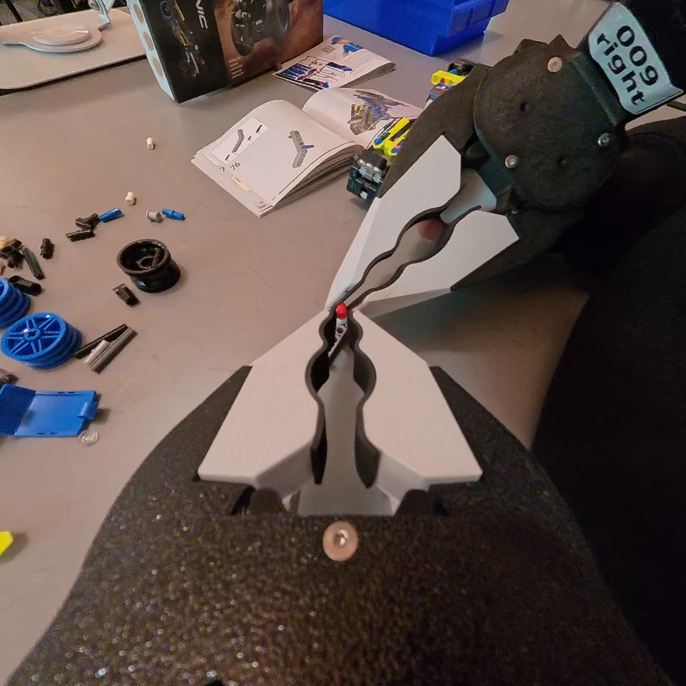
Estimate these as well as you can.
Estimate how far from the lens point (x=190, y=18) is. Answer in a sentence.

Point (x=190, y=18) has a depth from the camera of 280 millimetres.

Estimate depth: point (x=676, y=416). Answer in a sentence.

Measured from the camera, point (x=676, y=416) is 117 millimetres away.

Point (x=509, y=124) is how far from the camera? Answer in a sentence.

Judging by eye, point (x=509, y=124) is 132 millimetres from the camera.

If you measured from the camera, would point (x=181, y=368) or point (x=639, y=373) be closer? Answer in a sentence.

Of point (x=181, y=368) and point (x=639, y=373), the one in front from the camera's view is point (x=639, y=373).

Distance of point (x=584, y=139) from camera < 300 millimetres?

Yes

Is distance camera to point (x=246, y=361) smaller than 100 millimetres?

No

Work out how far point (x=246, y=361) is from point (x=584, y=139). Answer in a sentence.

Measured in 3D, the distance from point (x=246, y=361) to point (x=584, y=139) is 207 millimetres.

